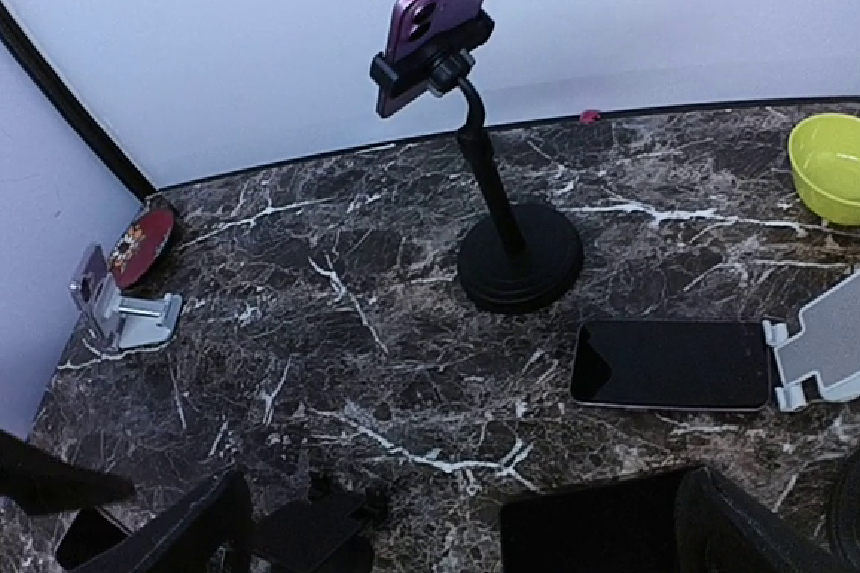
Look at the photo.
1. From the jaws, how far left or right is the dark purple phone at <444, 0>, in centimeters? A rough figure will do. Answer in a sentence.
Compared with the fingertips, the dark purple phone at <444, 0> sits off to the side by 1 cm to the left.
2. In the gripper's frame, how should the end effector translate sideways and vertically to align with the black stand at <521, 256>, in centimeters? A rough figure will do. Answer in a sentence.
In the end effector's frame, pointing the fingers straight at the black stand at <521, 256> calls for a shift of 5 cm to the right and 11 cm down.
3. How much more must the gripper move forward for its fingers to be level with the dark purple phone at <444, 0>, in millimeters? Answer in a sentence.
The fingertips would draw even with the dark purple phone at <444, 0> after a forward move of 219 mm.
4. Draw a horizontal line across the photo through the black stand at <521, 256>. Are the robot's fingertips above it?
No.
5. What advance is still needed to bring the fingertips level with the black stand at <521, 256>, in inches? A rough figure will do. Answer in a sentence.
Along the tool axis, the black stand at <521, 256> sits beyond the tool tip by 13 in.
